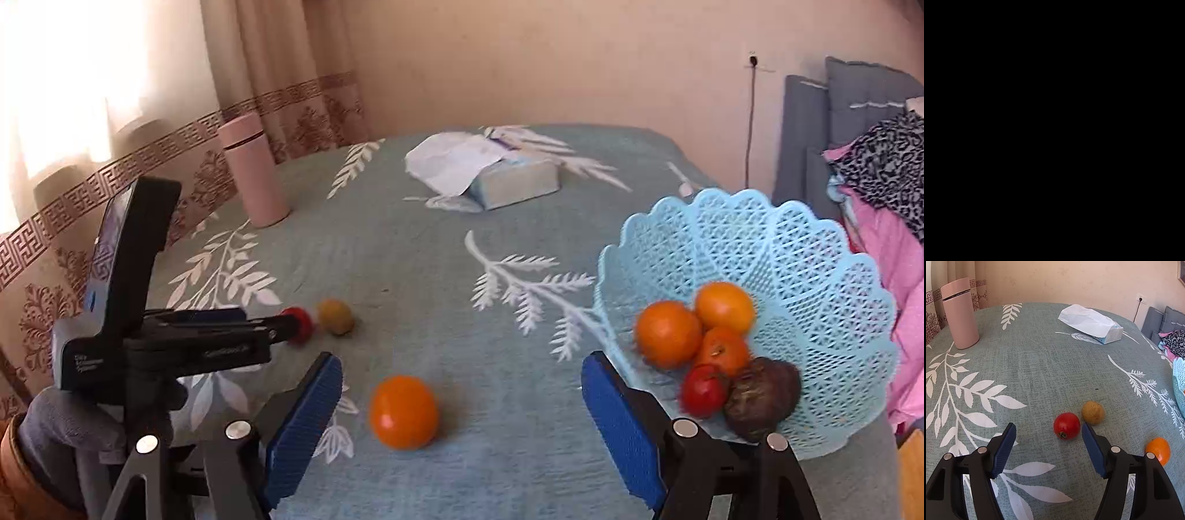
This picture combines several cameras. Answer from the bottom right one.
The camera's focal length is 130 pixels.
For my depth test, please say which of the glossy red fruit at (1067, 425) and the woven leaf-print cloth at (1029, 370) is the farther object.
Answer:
It's the woven leaf-print cloth.
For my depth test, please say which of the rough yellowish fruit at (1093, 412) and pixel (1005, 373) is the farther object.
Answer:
It's pixel (1005, 373).
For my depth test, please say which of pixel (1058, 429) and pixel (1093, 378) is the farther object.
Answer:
It's pixel (1093, 378).
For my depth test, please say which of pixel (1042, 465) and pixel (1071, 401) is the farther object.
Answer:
It's pixel (1071, 401).
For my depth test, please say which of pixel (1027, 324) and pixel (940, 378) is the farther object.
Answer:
It's pixel (1027, 324).
